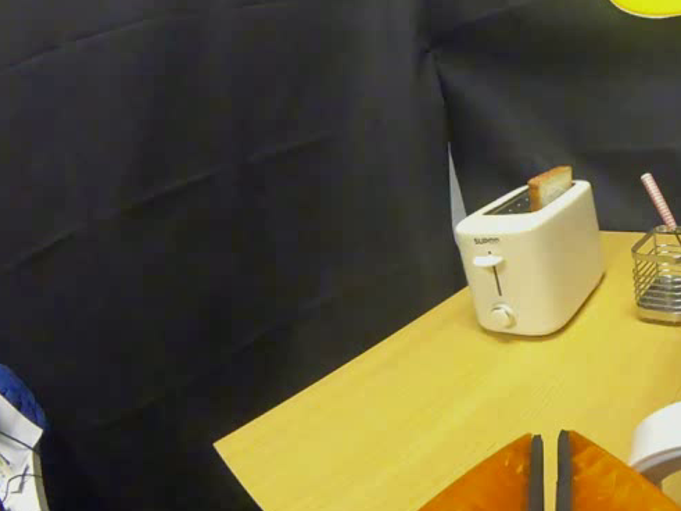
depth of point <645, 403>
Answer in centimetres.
Point <645, 403> sits about 31.5 cm away.
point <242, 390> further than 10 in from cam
Yes
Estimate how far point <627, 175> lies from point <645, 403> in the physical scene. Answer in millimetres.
Roughly 554 mm in a straight line.
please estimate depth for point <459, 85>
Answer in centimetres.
Close to 94.2 cm.
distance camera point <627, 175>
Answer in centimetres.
Roughly 68.5 cm from the viewpoint.
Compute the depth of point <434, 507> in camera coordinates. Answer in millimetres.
95 mm.
